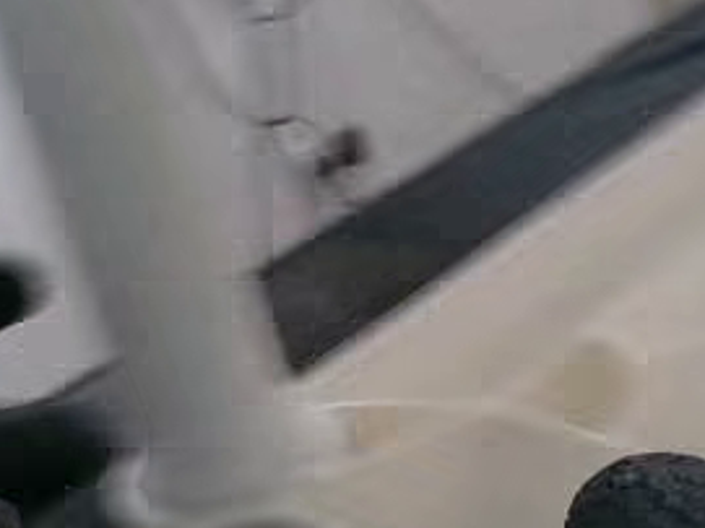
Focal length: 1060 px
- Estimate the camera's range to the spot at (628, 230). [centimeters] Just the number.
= 32.9
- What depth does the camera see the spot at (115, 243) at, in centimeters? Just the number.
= 22.0
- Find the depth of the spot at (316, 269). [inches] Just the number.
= 15.3
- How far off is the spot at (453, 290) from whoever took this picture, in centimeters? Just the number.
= 30.3
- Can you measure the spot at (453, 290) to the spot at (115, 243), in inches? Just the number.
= 4.5
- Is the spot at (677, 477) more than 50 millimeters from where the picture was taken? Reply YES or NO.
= YES
